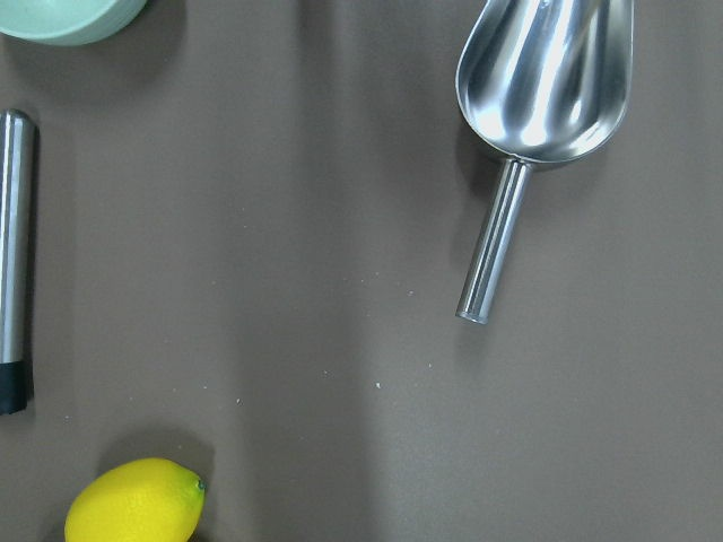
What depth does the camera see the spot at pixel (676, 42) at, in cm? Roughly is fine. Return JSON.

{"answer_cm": 33}

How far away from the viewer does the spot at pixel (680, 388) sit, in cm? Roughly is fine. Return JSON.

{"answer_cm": 33}

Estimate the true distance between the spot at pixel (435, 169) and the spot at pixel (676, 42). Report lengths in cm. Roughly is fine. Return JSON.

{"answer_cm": 17}

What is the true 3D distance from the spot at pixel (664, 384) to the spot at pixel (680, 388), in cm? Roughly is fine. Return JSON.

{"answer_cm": 1}

